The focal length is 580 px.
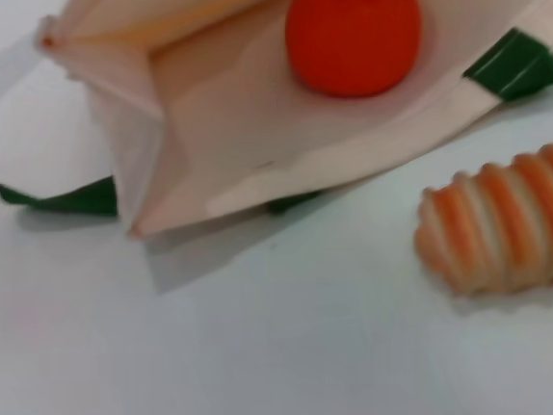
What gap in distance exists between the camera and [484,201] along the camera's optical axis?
256 millimetres

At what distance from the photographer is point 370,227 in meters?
0.298

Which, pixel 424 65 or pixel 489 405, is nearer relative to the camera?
pixel 489 405

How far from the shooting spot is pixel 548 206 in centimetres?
24.6

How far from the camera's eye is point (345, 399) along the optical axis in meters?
0.239

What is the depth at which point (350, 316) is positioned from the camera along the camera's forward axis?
265mm

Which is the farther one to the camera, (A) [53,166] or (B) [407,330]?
(A) [53,166]

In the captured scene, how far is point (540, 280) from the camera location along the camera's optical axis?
0.817ft

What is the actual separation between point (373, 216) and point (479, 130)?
8.2 cm

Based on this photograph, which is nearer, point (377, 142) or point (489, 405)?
point (489, 405)

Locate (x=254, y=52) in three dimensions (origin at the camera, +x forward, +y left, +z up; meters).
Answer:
(0.406, 0.015, 0.107)

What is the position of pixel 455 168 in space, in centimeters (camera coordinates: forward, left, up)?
(31.0, -9.5, 2.1)

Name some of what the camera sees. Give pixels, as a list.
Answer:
- orange (355,38)

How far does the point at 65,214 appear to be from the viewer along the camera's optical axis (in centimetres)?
36.2

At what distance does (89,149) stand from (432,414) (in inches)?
11.26

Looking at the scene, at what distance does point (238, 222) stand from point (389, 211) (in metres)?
0.083

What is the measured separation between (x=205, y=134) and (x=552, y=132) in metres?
0.198

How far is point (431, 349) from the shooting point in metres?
0.245
